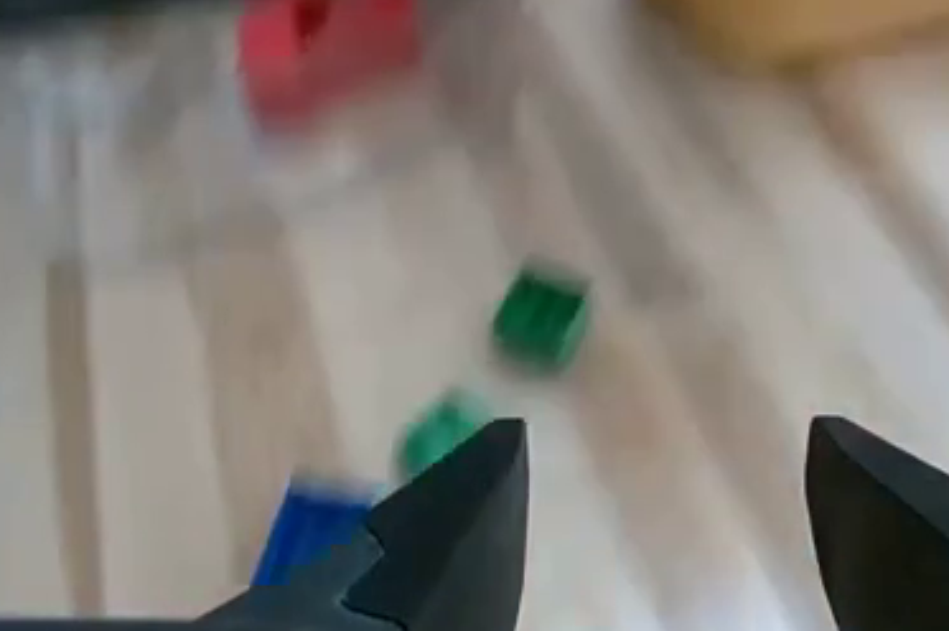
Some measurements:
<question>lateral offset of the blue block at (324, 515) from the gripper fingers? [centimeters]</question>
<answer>10.1 left</answer>
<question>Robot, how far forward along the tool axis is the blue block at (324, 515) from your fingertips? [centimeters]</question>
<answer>14.8</answer>
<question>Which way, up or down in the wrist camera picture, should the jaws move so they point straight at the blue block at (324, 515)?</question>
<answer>down</answer>
